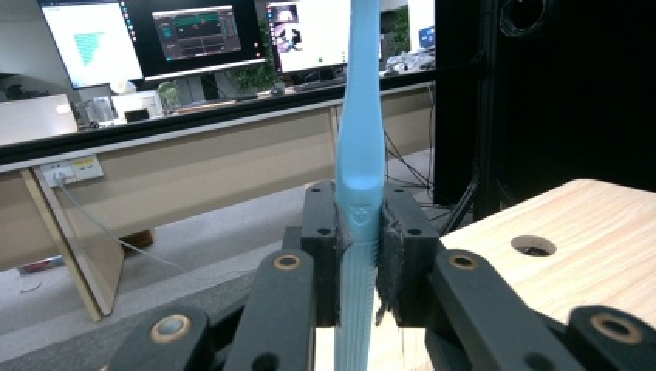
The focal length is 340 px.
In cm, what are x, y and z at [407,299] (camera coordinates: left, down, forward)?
(-1.9, 2.7, 7.9)

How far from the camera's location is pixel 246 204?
246.4 centimetres

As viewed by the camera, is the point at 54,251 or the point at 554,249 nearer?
the point at 554,249

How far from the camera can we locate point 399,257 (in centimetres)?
7.7

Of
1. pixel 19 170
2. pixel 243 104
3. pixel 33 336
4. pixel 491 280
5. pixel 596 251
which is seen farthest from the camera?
pixel 33 336

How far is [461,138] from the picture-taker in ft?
4.650

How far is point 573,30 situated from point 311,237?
133.6cm

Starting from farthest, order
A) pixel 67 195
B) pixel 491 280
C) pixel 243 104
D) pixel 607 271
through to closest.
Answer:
pixel 67 195, pixel 243 104, pixel 607 271, pixel 491 280

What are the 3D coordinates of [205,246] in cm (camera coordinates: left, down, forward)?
(72.8, 35.9, 198.1)

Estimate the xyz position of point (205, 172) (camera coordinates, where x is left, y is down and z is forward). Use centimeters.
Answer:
(53.3, -5.9, 145.0)

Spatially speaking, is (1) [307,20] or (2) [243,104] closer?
(2) [243,104]

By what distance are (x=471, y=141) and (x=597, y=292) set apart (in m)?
1.176

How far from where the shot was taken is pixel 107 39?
3465 millimetres

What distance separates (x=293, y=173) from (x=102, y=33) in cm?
318.7

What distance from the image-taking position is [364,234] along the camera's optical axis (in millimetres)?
89

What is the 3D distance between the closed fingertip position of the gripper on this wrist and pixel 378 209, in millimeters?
25

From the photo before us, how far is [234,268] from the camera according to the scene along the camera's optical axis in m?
1.728

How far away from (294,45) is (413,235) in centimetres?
184.8

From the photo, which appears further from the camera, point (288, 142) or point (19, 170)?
point (288, 142)

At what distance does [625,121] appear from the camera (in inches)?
39.82

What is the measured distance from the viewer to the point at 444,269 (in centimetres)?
7.0

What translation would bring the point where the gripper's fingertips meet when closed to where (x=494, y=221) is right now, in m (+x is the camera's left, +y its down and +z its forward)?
(-0.233, 0.045, 0.375)

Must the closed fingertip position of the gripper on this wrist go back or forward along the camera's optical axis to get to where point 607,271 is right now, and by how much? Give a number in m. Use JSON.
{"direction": "forward", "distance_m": 0.248}

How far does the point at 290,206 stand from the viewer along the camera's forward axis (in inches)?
92.47

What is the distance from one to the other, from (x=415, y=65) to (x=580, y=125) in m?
1.006

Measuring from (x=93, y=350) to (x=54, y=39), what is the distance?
11.283 ft

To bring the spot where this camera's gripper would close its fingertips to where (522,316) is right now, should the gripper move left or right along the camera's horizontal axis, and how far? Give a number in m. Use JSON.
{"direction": "right", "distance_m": 0.023}
